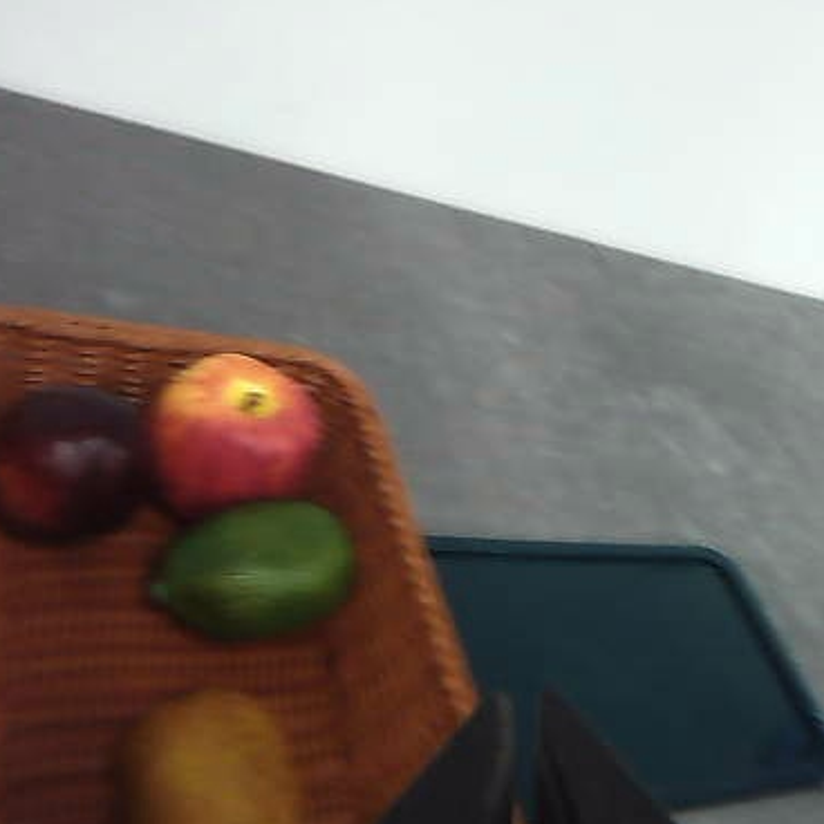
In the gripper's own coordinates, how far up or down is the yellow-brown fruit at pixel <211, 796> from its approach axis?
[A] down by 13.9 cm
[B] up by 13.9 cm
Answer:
A
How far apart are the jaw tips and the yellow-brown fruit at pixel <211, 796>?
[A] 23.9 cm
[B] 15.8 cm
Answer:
A
